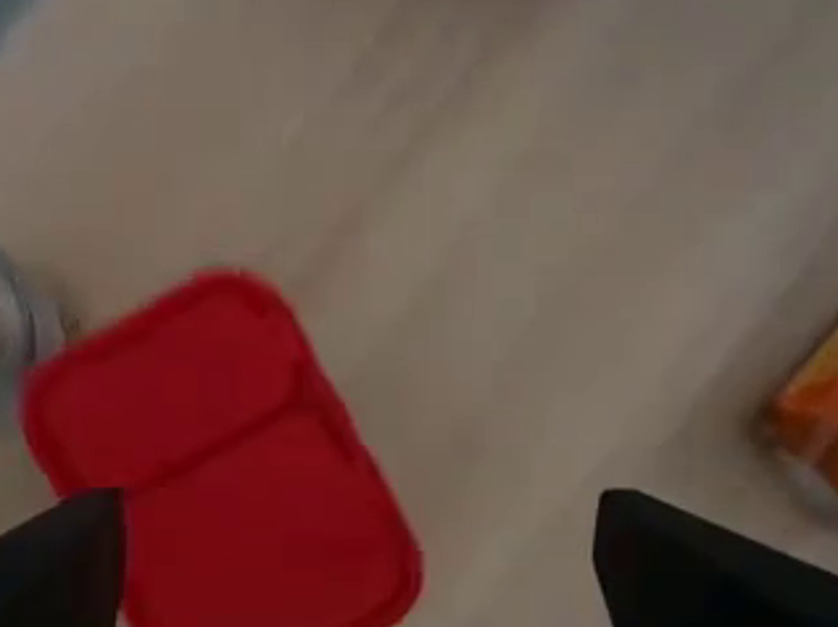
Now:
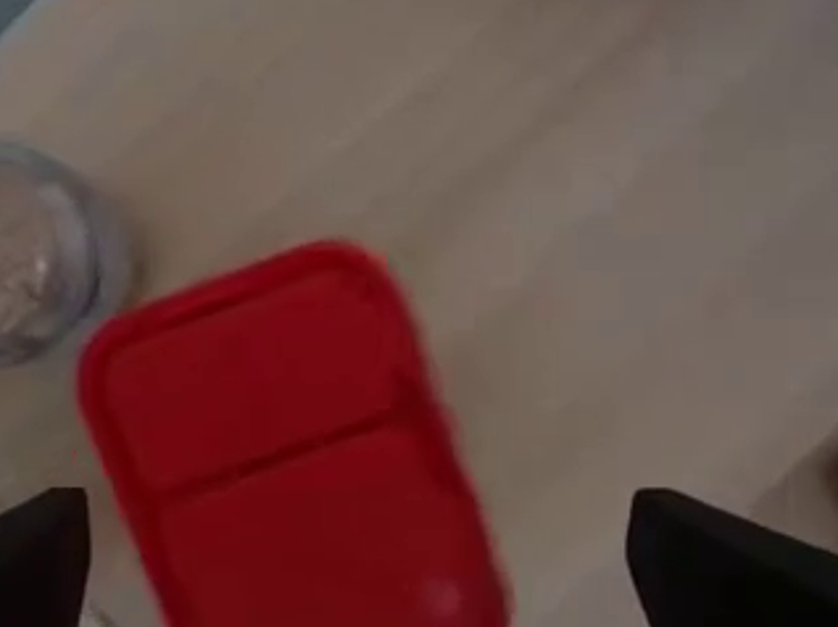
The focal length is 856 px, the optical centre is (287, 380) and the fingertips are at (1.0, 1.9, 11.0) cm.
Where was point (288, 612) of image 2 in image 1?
[228, 588]
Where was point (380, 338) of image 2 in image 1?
[276, 342]
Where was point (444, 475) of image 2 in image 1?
[345, 447]
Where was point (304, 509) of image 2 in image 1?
[230, 496]
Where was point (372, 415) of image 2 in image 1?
[277, 405]
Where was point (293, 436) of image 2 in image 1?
[212, 433]
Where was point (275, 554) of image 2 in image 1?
[211, 538]
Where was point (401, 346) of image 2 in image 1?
[296, 347]
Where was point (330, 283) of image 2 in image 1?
[228, 303]
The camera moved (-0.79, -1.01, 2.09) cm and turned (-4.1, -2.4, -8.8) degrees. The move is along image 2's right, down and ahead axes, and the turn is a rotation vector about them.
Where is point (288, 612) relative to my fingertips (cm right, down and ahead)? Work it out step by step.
In image 1: (228, 588)
Lens distortion: small
Corrected for the turn = (228, 588) rotated by (4.1, 2.4, 8.8) degrees = (238, 515)
Disparity in y = 515 − 612 = -97 px
Pixels from centre = 515 − 380 = 135 px
Depth = (focal length × move down − pixels from centre × move ahead) ÷ disparity = (856 × (-1.01) − 135 × 2.09) ÷ (-97) = (-864.56 − 282.15) ÷ (-97) = -1146.71 ÷ (-97) = 11.8 cm
Right of the camera = (x − centre x) × depth ÷ focal length = (288 − 287) × 11.8 ÷ 856 = 0.0 cm
Down from the camera = (y − centre y) × depth ÷ focal length = (612 − 380) × 11.8 ÷ 856 = 3.2 cm
From the fingertips = (right, down, depth) − fingertips = (0.0, 3.2, 11.8) − (1.0, 1.9, 11.0) = (-1.0, 1.3, 0.8) cm
Would the fingertips close on that exact spot? maybe
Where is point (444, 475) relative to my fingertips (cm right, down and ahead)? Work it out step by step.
In image 1: (345, 447)
Lens distortion: small
Corrected for the turn = (345, 447) rotated by (4.1, 2.4, 8.8) degrees = (375, 397)
Disparity in y = 397 − 475 = -78 px
Pixels from centre = 397 − 380 = 17 px
Depth = (focal length × move down − pixels from centre × move ahead) ÷ disparity = (856 × (-1.01) − 17 × 2.09) ÷ (-78) = (-864.56 − 35.53) ÷ (-78) = -900.09 ÷ (-78) = 11.5 cm
Right of the camera = (x − centre x) × depth ÷ focal length = (444 − 287) × 11.5 ÷ 856 = 2.1 cm
Down from the camera = (y − centre y) × depth ÷ focal length = (475 − 380) × 11.5 ÷ 856 = 1.3 cm
From the fingertips = (right, down, depth) − fingertips = (2.1, 1.3, 11.5) − (1.0, 1.9, 11.0) = (1.1, -0.6, 0.5) cm
Would the fingertips close on that exact spot? maybe
